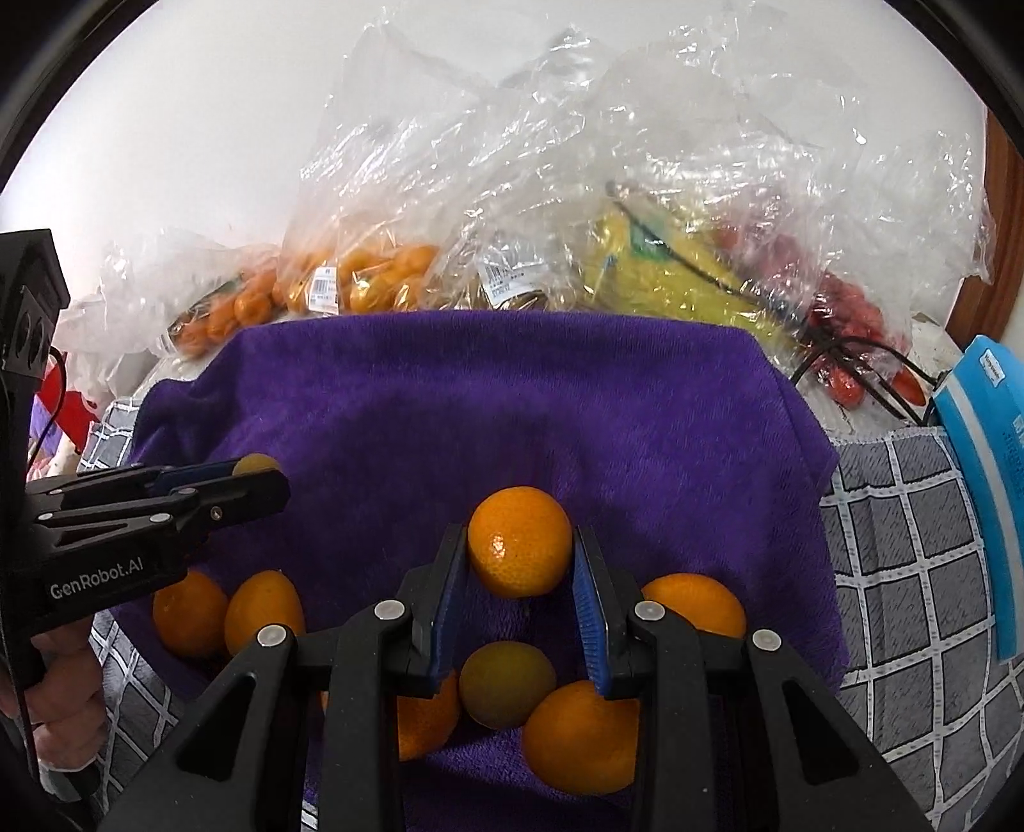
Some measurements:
gripper opening for the large orange at <520, 532>	29 millimetres
camera range to the large orange at <520, 532>	103 millimetres
